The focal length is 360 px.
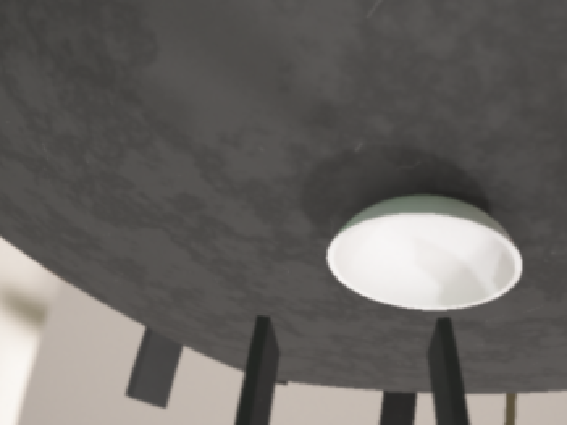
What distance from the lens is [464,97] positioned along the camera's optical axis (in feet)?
0.36

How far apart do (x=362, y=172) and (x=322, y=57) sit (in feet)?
0.19

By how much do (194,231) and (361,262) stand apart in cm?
11.7

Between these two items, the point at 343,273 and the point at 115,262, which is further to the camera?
the point at 115,262

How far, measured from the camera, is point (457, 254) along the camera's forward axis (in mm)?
178

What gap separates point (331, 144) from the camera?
0.485 ft

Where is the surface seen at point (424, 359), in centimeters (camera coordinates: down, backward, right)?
(17.3, -37.8, 16.1)

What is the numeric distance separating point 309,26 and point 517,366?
0.43 meters

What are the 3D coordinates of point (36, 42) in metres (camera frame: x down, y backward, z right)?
(-0.081, -0.135, -0.121)

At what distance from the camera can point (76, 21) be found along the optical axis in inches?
4.83

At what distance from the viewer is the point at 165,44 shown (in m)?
0.13

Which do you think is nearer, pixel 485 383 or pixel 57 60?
pixel 57 60

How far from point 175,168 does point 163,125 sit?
0.104 ft

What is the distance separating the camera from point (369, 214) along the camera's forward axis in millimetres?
141

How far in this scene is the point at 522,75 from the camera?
3.70 inches

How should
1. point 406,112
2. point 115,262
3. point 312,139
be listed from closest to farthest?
point 406,112, point 312,139, point 115,262

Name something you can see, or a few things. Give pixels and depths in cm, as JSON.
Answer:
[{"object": "bowl", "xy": [425, 254], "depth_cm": 18.8}]

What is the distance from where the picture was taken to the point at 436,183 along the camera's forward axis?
14.8cm
